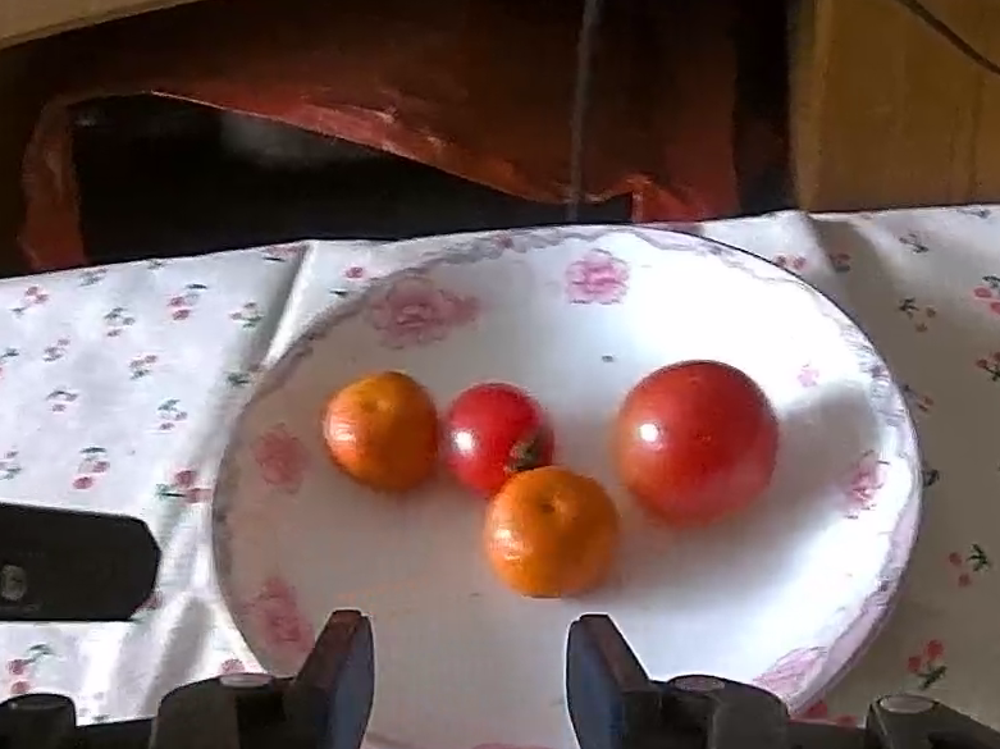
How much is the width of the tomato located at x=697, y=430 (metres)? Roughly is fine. 0.04 m
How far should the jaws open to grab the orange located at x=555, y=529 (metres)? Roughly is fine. 0.03 m
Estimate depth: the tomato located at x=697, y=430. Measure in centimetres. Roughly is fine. 22 cm
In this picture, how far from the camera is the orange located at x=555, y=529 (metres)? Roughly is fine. 0.22 m
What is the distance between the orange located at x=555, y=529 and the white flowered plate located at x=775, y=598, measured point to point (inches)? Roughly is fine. 2 in
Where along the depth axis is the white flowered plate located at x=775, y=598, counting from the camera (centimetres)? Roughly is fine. 22 cm
